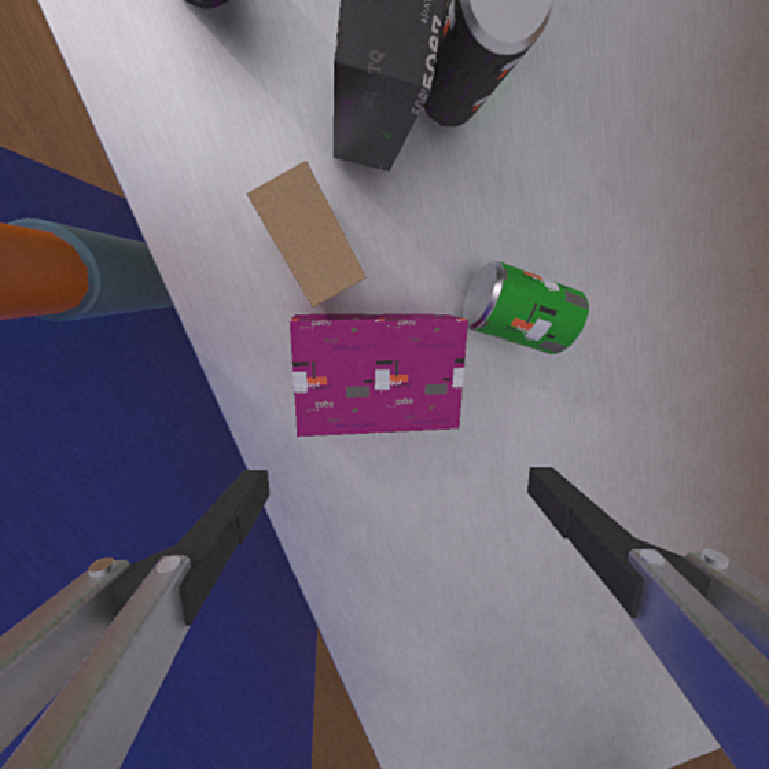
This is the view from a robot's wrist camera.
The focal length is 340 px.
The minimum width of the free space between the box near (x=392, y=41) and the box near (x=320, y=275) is 1.3 inches.
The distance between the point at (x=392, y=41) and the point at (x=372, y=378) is 9.3 inches.
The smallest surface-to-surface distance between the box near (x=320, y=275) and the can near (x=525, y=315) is 4.8 inches.
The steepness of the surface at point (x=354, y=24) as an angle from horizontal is 0 deg.
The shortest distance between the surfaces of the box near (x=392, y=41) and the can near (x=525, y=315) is 5.2 inches.
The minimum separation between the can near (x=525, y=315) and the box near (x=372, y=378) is 0.4 inches.
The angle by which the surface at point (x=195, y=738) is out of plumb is 0 deg.
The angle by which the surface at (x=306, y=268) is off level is 0 deg.
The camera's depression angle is 72 deg.
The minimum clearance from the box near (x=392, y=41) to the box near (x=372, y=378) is 5.6 inches.
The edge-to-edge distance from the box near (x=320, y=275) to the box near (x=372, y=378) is 0.4 inches.
